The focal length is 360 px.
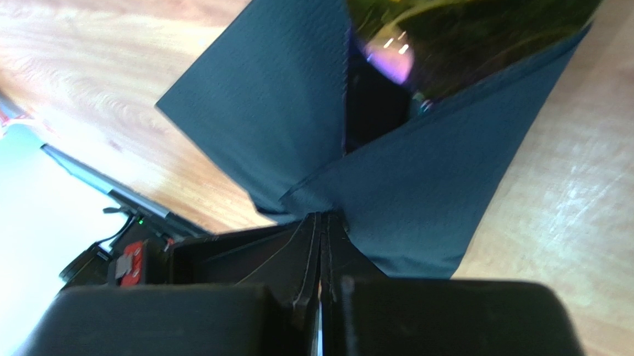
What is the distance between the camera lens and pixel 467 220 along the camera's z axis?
0.126m

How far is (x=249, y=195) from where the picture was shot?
0.218 m

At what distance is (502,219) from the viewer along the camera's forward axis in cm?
11.9

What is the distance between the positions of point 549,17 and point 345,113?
0.210 ft

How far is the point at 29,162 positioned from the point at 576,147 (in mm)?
844

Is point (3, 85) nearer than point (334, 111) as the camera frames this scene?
No

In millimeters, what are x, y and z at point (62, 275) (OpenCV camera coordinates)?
(-321, 124, 447)

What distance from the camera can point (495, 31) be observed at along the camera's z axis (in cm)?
7.1

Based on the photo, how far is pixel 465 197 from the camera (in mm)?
116

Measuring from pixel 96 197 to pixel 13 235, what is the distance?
5.99 inches

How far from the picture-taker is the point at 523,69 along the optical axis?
0.242 ft

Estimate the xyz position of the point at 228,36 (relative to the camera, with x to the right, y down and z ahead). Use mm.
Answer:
(-31, -50, 125)

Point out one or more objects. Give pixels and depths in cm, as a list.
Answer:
- napkin (419, 190): 12.2 cm

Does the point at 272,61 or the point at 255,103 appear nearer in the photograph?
the point at 272,61

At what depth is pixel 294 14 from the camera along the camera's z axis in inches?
4.02

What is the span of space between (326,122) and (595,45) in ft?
0.268

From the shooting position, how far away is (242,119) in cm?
16.3

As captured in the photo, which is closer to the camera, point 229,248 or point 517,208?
point 517,208
